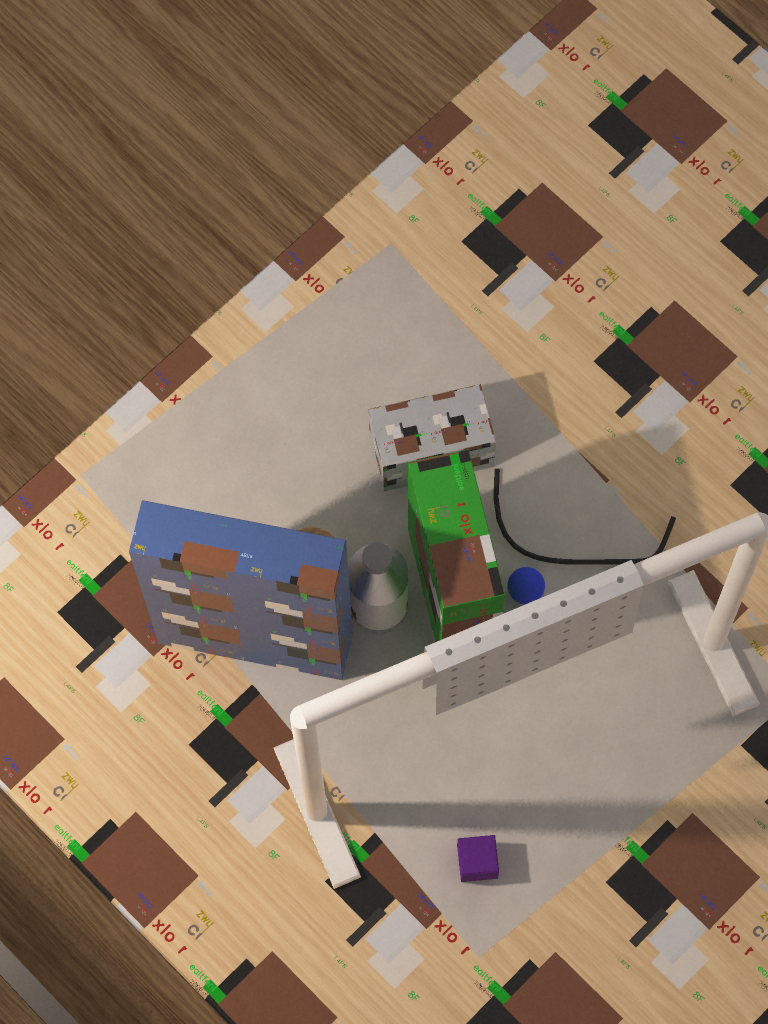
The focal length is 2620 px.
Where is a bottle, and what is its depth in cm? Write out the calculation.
Position in the image: (378, 588)
Endpoints: (350, 588), (407, 588)
Apparent span = 407 − 350 = 57 px
True span ≈ 5.8 cm
Distance = focal length × true span / apparent span = 2620 × 5.8 / 57 = 266.6 cm
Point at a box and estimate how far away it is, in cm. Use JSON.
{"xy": [244, 589], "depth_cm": 251.9}
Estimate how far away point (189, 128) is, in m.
3.932
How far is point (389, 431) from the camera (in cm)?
277.0
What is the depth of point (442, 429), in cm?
277.1
